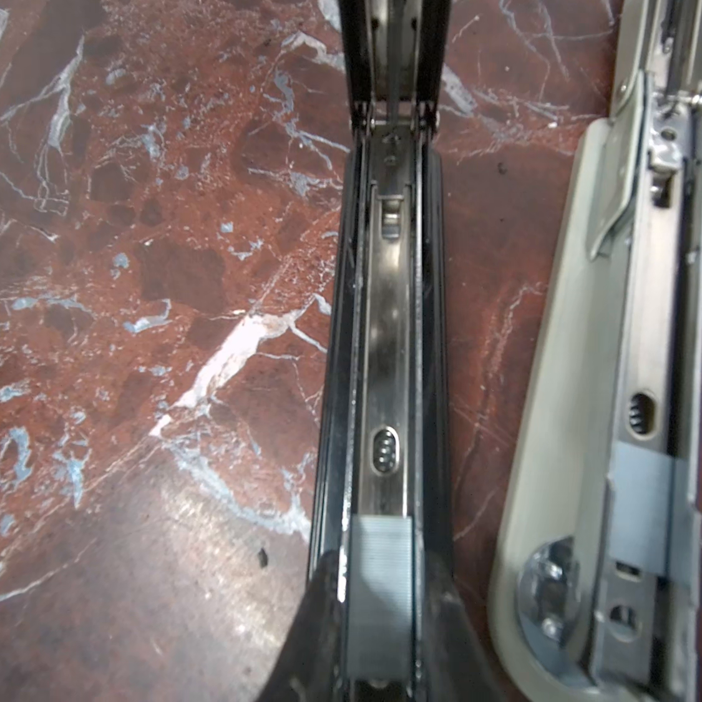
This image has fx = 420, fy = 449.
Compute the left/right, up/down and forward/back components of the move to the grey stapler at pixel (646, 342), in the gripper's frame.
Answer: 62 mm right / 43 mm up / 20 mm forward
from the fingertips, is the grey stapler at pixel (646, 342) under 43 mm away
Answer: No
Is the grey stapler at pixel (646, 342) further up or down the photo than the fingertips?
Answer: Up
